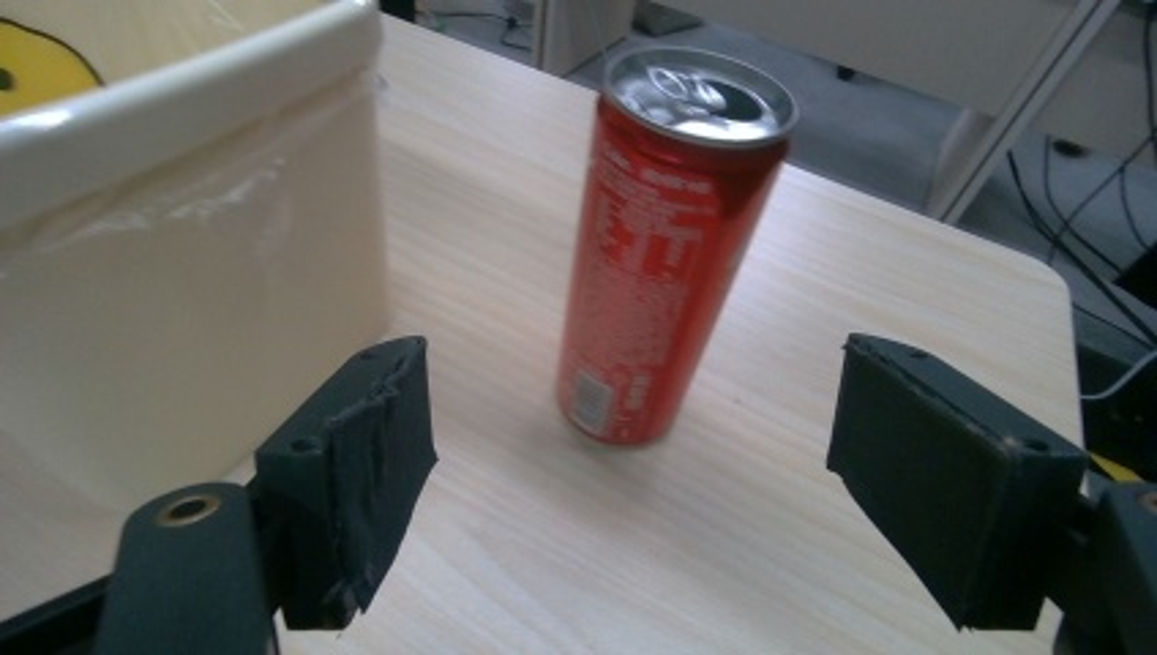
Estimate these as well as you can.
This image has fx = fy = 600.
Measured across, the red can seen at (669,246) comes to 5.1 centimeters.
The camera is separated from the red can seen at (669,246) by 17.1 centimeters.
